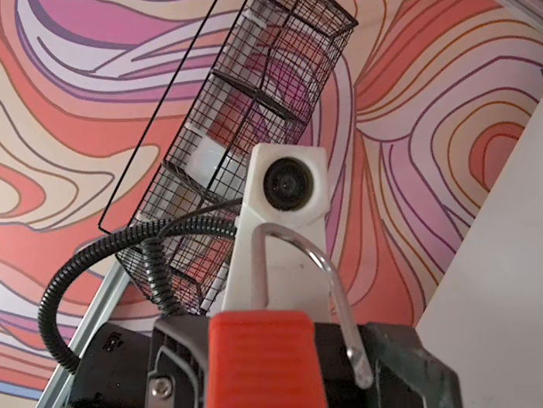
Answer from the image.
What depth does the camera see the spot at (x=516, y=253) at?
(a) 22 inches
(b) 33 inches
a
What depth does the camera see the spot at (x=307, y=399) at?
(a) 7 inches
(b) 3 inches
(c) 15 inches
b
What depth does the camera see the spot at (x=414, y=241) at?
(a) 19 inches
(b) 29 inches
b
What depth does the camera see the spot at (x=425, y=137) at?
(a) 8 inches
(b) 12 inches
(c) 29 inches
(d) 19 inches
c
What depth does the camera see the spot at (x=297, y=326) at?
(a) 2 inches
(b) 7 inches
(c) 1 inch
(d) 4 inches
d
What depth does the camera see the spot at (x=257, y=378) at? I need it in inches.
3 inches
